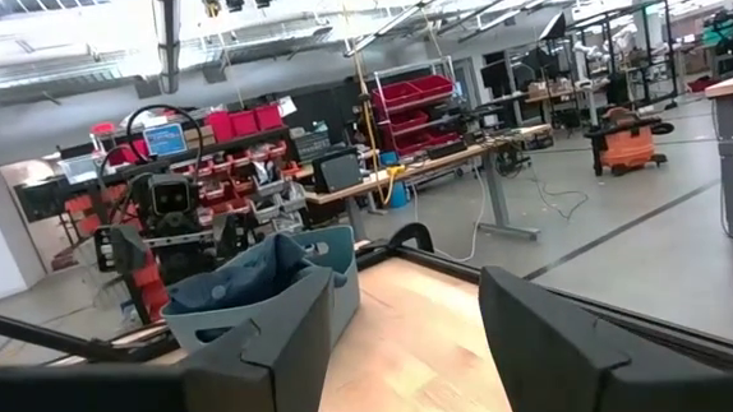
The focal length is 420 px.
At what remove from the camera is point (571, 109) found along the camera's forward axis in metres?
5.858

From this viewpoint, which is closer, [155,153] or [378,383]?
[378,383]

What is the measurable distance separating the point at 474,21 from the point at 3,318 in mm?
5964

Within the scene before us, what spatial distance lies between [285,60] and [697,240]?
15.162 feet

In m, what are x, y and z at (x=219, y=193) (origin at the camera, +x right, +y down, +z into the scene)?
(-0.803, -0.069, 2.240)

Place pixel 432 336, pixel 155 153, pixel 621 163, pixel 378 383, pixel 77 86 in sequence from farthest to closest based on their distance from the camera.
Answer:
pixel 77 86, pixel 621 163, pixel 155 153, pixel 432 336, pixel 378 383

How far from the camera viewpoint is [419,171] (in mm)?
2542

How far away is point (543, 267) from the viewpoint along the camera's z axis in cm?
247.3

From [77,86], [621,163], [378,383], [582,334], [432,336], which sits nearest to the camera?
[582,334]

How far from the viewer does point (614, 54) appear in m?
5.075

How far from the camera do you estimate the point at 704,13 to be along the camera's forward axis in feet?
15.713

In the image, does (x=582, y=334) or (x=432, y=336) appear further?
(x=432, y=336)

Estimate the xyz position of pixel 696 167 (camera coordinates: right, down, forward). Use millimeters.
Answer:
(2809, -325, 3497)

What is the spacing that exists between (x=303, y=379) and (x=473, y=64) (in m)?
6.038

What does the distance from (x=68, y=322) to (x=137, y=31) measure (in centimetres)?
284.2

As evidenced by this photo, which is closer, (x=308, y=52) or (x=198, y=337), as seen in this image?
(x=198, y=337)

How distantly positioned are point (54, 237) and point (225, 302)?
578.5 cm

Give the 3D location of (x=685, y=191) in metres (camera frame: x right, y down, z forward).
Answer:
(2.356, -0.103, 3.036)

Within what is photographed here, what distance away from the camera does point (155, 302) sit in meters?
2.500

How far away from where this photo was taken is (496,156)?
2998 mm

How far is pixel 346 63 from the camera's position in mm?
5464

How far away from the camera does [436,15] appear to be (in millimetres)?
5383

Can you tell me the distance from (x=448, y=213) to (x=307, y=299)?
4140mm
